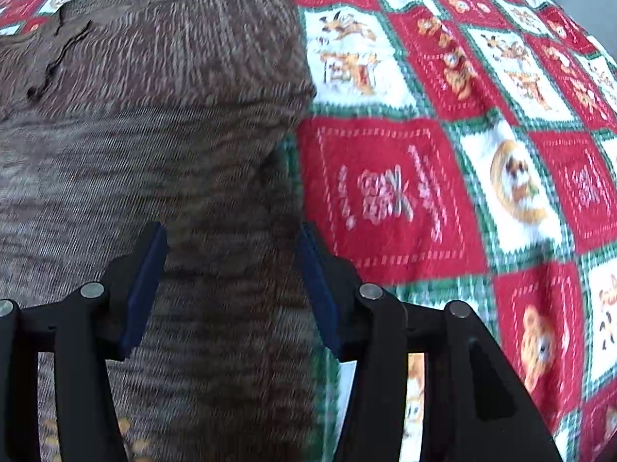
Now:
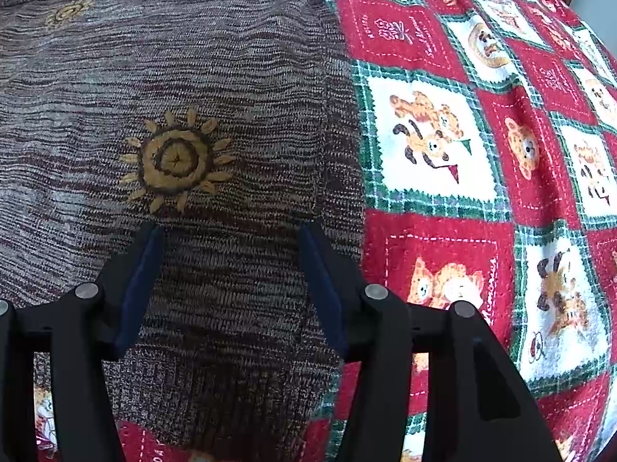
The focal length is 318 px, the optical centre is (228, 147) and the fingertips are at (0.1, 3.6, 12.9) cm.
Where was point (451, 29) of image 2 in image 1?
[467, 153]
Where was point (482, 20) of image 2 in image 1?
[506, 121]
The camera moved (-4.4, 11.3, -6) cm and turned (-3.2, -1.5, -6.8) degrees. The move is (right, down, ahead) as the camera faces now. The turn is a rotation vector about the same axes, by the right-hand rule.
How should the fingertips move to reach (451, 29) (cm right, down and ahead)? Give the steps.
Match in image 1: (467, 153)
Lens distortion: too large to triangulate
Estimated depth ~ 20.6 cm
Right of the camera ~ 18.9 cm
Down from the camera ~ -10.0 cm
Offset = (right, down, depth) - fingertips = (18.9, -10.0, 20.6) - (0.1, 3.6, 12.9) = (18.8, -13.6, 7.7) cm
Would the fingertips close on that exact spot? no
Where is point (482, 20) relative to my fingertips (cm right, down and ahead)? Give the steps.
Match in image 1: (506, 121)
Lens distortion: too large to triangulate
Estimated depth ~ 18.9 cm
Right of the camera ~ 21.6 cm
Down from the camera ~ -10.8 cm
Offset = (right, down, depth) - fingertips = (21.6, -10.8, 18.9) - (0.1, 3.6, 12.9) = (21.5, -14.4, 6.0) cm
Would the fingertips close on that exact spot? no
